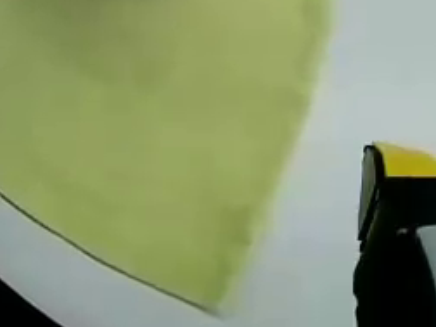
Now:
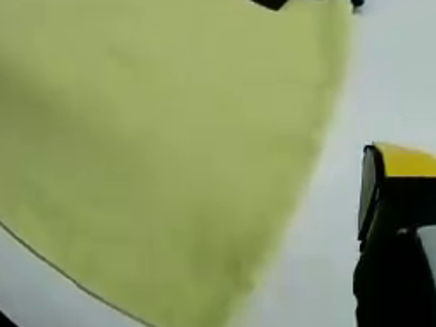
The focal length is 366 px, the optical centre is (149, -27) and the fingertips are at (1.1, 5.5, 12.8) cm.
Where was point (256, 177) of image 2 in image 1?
[249, 135]
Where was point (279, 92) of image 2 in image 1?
[265, 53]
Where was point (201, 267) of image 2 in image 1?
[203, 228]
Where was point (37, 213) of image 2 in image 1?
[46, 188]
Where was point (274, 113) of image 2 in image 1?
[261, 73]
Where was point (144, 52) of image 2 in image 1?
[134, 24]
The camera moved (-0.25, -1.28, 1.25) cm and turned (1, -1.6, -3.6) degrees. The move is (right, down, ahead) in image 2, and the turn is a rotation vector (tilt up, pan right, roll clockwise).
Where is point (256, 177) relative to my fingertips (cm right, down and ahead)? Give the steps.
Same point in image 1: (249, 135)
Lens distortion: too large to triangulate
Depth ≈ 16.7 cm
Right of the camera ≈ 5.7 cm
Down from the camera ≈ 10.9 cm
Offset = (right, down, depth) - fingertips = (5.7, 10.9, 16.7) - (1.1, 5.5, 12.8) = (4.6, 5.4, 3.9) cm
Between the fingers? no
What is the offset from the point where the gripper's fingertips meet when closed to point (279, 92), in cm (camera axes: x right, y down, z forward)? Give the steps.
Same point in image 1: (265, 53)
Lens distortion: too large to triangulate
Depth ≈ 20.0 cm
Right of the camera ≈ 7.7 cm
Down from the camera ≈ 7.1 cm
Offset = (right, down, depth) - fingertips = (7.7, 7.1, 20.0) - (1.1, 5.5, 12.8) = (6.6, 1.6, 7.2) cm
Between the fingers? no
